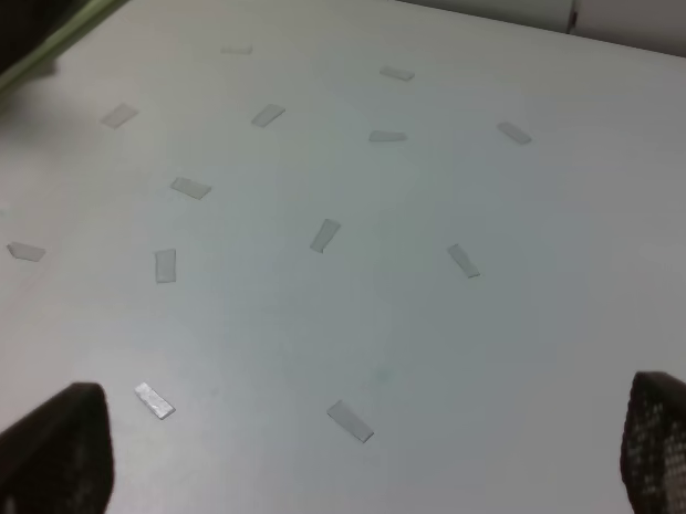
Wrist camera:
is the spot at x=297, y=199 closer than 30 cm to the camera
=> no
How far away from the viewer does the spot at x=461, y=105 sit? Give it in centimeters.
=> 60.0
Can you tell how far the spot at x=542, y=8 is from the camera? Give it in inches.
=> 26.4
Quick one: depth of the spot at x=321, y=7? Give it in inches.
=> 28.4
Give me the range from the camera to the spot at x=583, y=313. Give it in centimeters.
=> 44.9
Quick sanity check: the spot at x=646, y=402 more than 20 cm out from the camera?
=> no
